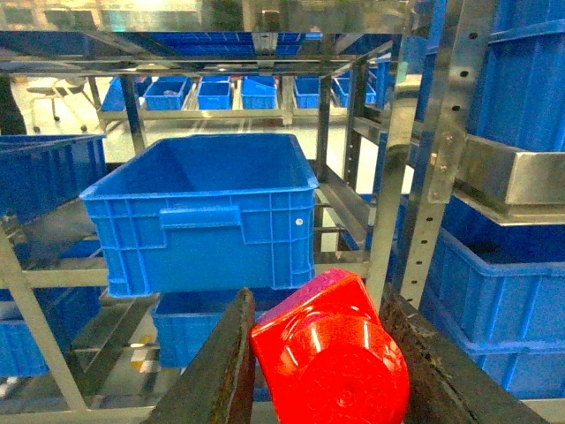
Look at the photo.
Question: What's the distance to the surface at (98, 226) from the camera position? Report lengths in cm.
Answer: 49.2 cm

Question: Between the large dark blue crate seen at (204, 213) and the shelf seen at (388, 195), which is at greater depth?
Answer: The shelf

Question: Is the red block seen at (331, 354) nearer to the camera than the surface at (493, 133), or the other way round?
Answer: The red block seen at (331, 354)

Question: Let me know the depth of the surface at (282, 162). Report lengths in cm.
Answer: 88.0 cm

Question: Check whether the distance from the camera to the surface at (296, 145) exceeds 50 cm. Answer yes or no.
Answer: Yes

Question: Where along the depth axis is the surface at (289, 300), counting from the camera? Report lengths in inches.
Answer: 3.5 in

